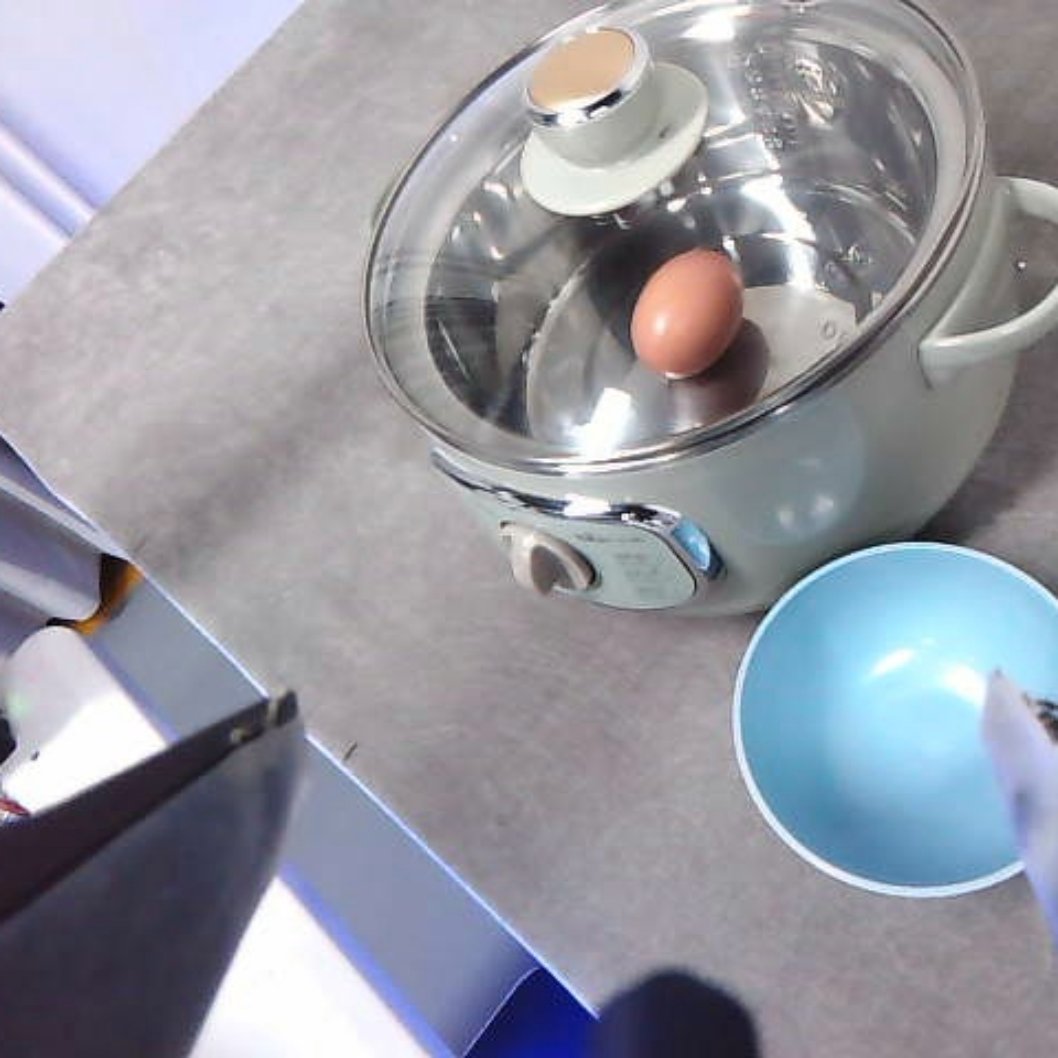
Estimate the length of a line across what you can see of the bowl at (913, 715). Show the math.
True size ≈ 12.0 cm
Edge pixels: (814, 864), (1009, 564)
Apparent size = √((1009 − 814)² + (864 − 564)²) = 358 px
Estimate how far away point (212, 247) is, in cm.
70.9
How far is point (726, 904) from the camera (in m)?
0.375
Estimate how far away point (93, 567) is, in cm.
164.9
